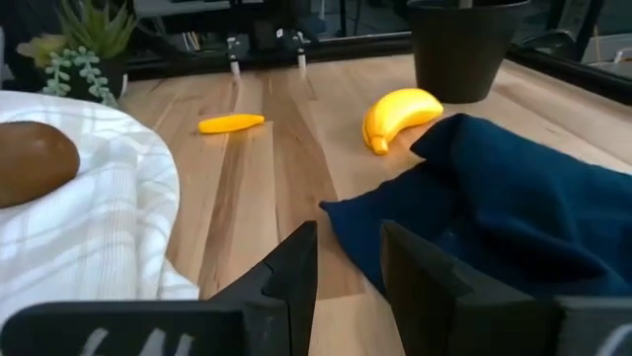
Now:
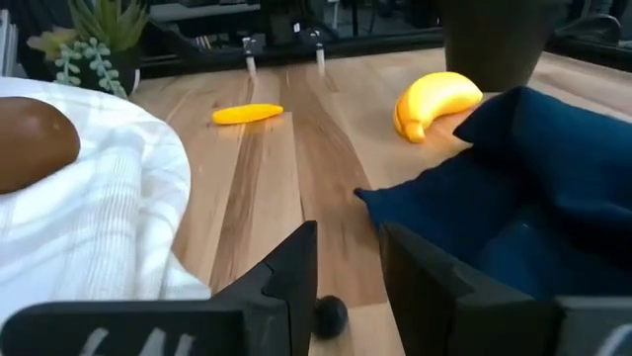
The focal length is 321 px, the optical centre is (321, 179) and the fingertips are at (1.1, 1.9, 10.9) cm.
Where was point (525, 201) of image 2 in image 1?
[458, 213]
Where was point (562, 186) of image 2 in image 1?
[482, 204]
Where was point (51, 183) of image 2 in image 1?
[58, 197]
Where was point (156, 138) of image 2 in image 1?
[147, 149]
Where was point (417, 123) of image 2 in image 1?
[381, 137]
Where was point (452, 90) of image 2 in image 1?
[415, 105]
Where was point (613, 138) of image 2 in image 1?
[525, 164]
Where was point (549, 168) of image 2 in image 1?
[474, 188]
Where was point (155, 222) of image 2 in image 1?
[151, 232]
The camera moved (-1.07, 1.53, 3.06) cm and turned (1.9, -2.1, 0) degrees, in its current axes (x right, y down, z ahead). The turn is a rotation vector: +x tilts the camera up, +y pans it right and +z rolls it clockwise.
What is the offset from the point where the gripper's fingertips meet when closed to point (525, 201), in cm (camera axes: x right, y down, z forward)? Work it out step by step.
In image 1: (458, 213)
Lens distortion: small
Without the rotation = (458, 213) rotated by (-1.9, 2.1, 0) degrees = (473, 224)
Shift in x = 473 - 525 = -52 px
Pixels from centre = 473 - 321 = 152 px
Depth = (focal length * move right - pixels from centre * move ahead) / shift = (321 * (-1.07) - 152 * 3.06) / (-52) = (-343.47 - 465.12) / (-52) = -808.59 / (-52) = 15.5 cm
Right of the camera = (x - centre x) * depth / focal length = (525 - 321) * 15.5 / 321 = 9.9 cm
Down from the camera = (y - centre y) * depth / focal length = (201 - 179) * 15.5 / 321 = 1.1 cm
From the fingertips = (right, down, depth) - fingertips = (9.9, 1.1, 15.5) - (1.1, 1.9, 10.9) = (8.8, -0.8, 4.6) cm
Between the fingers? no
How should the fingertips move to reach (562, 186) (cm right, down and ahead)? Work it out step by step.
In image 1: (482, 204)
Lens distortion: small
Without the rotation = (482, 204) rotated by (-1.9, 2.1, 0) degrees = (498, 215)
Shift in x = 498 - 562 = -64 px
Pixels from centre = 498 - 321 = 177 px
Depth = (focal length * move right - pixels from centre * move ahead) / shift = (321 * (-1.07) - 177 * 3.06) / (-64) = (-343.47 - 541.62) / (-64) = -885.09 / (-64) = 13.8 cm
Right of the camera = (x - centre x) * depth / focal length = (562 - 321) * 13.8 / 321 = 10.4 cm
Down from the camera = (y - centre y) * depth / focal length = (186 - 179) * 13.8 / 321 = 0.3 cm
From the fingertips = (right, down, depth) - fingertips = (10.4, 0.3, 13.8) - (1.1, 1.9, 10.9) = (9.3, -1.6, 2.9) cm
Between the fingers? no
